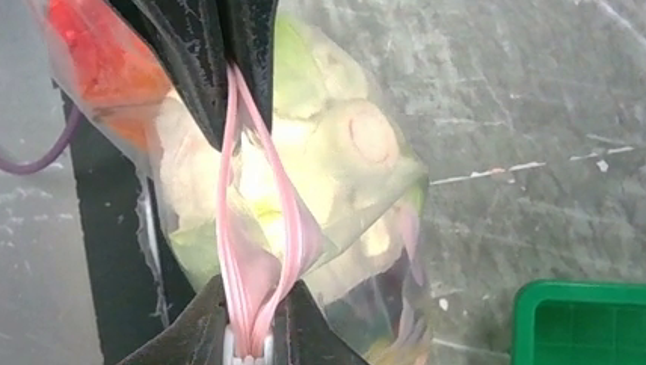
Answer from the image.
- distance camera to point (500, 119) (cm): 46
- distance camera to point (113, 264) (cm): 48
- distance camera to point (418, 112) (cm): 47
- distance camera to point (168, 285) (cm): 47
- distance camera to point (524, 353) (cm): 39
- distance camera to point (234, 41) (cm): 13
